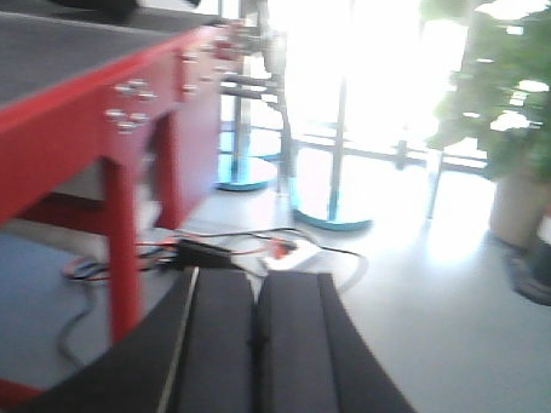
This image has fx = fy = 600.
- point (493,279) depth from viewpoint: 6.3 ft.
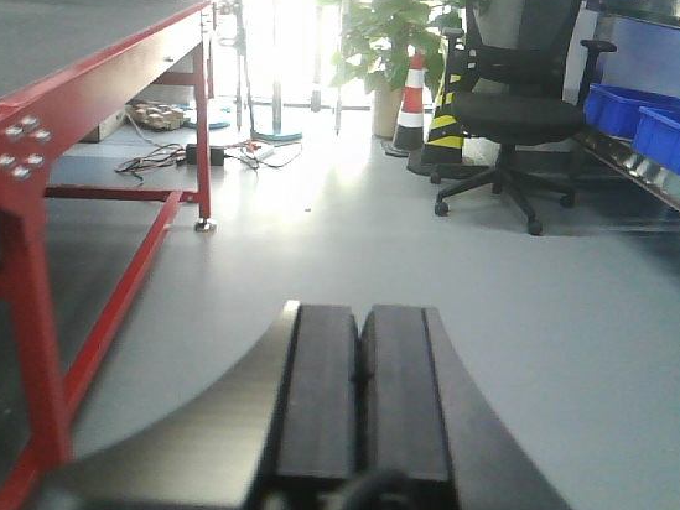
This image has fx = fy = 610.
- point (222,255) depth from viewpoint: 6.8 ft.
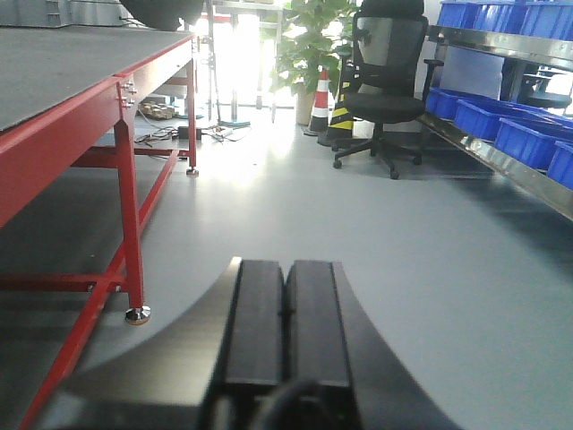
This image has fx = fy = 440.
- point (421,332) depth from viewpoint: 4.7 ft.
